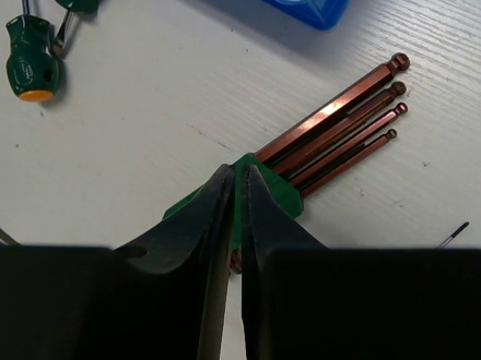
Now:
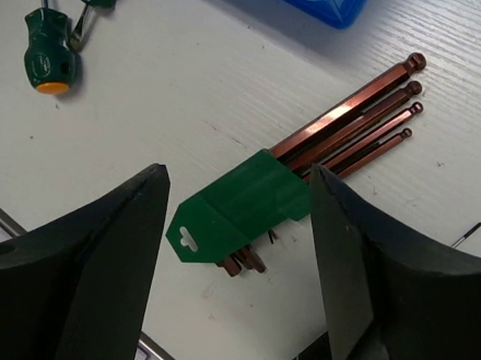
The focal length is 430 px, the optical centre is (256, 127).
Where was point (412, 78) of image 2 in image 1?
[396, 78]
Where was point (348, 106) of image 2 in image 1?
[332, 108]
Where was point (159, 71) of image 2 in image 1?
[143, 76]
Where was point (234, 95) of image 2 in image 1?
[219, 99]
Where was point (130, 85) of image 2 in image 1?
[115, 91]
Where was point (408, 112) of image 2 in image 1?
[392, 113]
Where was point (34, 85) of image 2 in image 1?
[17, 93]
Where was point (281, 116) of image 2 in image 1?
[266, 119]
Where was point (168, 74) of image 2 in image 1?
[153, 79]
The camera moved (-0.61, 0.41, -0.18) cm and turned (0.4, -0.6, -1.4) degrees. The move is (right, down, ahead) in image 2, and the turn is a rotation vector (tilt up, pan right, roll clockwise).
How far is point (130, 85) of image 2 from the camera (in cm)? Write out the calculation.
Same point in image 1: (115, 91)
Lens distortion: small
Corrected for the turn = (115, 91) rotated by (-0.4, 0.6, 1.4) degrees = (121, 91)
Disparity in x = 121 - 130 = -9 px, too small to triangulate
Depth ≈ 30.7 cm
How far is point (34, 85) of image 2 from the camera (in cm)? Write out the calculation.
Same point in image 1: (17, 93)
Lens distortion: small
Corrected for the turn = (17, 93) rotated by (-0.4, 0.6, 1.4) degrees = (24, 90)
Disparity in x = 24 - 34 = -10 px
Pixels from centre = 24 - 256 = -232 px
Depth = (focal length × move right - pixels from centre × move ahead) / disparity = (430 × (-0.61) - (-232) × (-0.18)) / (-10) = (-262.3 - 41.76) / (-10) = -304.06 / (-10) = 30.4 cm
